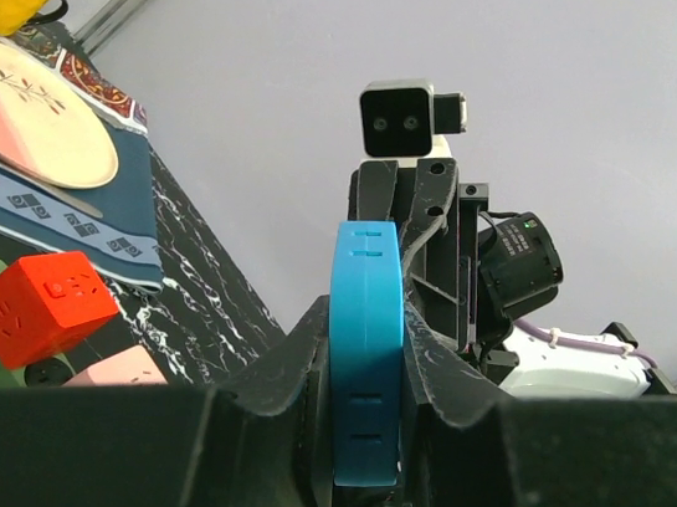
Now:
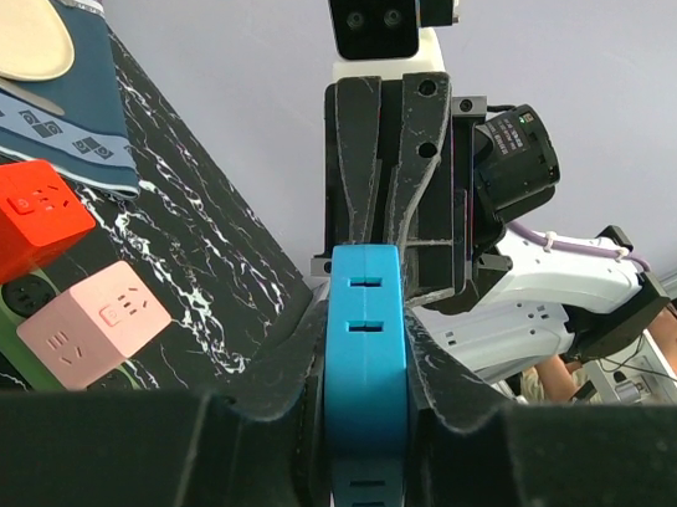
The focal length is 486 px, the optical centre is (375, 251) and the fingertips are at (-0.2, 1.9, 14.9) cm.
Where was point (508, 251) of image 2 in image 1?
[515, 347]
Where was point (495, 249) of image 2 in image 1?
[502, 345]
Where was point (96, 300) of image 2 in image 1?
[110, 379]
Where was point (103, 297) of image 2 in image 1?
[118, 377]
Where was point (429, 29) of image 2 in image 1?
[441, 136]
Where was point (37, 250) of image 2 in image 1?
[63, 331]
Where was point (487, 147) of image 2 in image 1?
[492, 237]
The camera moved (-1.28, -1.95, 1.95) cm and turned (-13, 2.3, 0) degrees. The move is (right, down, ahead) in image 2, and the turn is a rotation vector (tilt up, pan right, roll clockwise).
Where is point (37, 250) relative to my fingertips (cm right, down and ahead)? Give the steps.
Same point in image 1: (63, 331)
Lens distortion: small
Corrected for the turn = (63, 331) rotated by (13, -2.3, 0) degrees = (39, 221)
Disparity in y = 221 - 250 = -29 px
Pixels from centre = 221 - 251 = -30 px
Depth = (focal length * move down - pixels from centre * move ahead) / disparity = (486 * (-1.95) - (-30) * 1.95) / (-29) = (-947.7 - (-58.5)) / (-29) = -889.2 / (-29) = 30.7 cm
Right of the camera ~ -21.6 cm
Down from the camera ~ -0.1 cm
Offset = (right, down, depth) - fingertips = (-21.6, -0.1, 30.7) - (-0.2, 1.9, 14.9) = (-21.4, -2.0, 15.8) cm
Is that point where the fingertips would close? no
